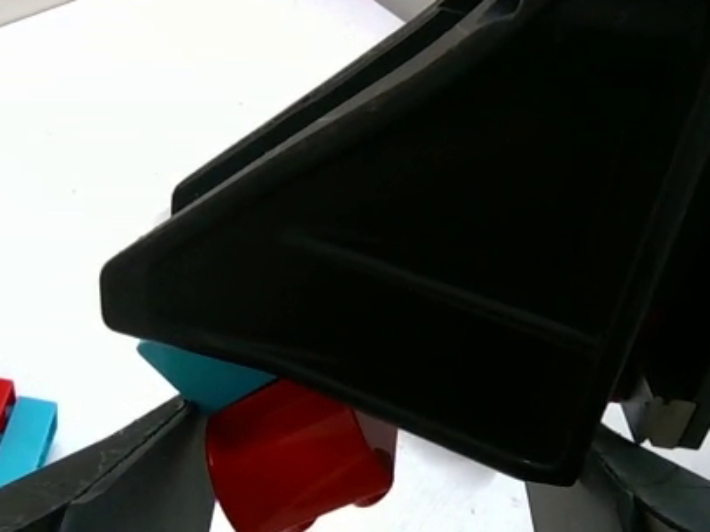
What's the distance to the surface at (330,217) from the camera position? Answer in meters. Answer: around 0.096m
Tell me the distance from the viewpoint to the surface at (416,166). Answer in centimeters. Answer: around 9.0cm
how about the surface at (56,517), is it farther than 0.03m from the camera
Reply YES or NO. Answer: YES
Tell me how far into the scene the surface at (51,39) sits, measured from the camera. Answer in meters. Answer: around 0.585m
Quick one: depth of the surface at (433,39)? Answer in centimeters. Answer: around 12.5cm
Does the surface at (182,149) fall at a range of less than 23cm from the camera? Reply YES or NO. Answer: NO
